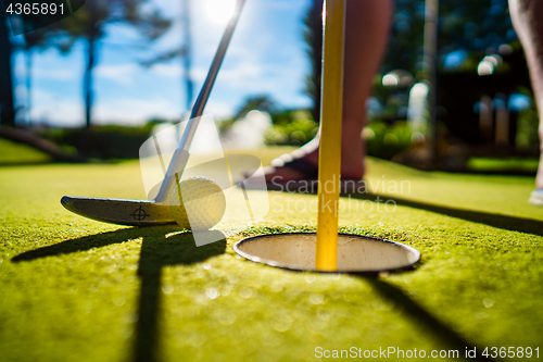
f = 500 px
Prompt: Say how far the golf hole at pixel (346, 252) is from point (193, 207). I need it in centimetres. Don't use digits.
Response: eleven centimetres

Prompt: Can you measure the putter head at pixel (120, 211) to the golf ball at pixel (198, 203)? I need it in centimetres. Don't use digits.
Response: five centimetres

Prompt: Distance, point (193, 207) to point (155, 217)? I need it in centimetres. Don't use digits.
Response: four centimetres

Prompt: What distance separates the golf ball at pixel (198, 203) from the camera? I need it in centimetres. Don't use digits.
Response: thirty-four centimetres

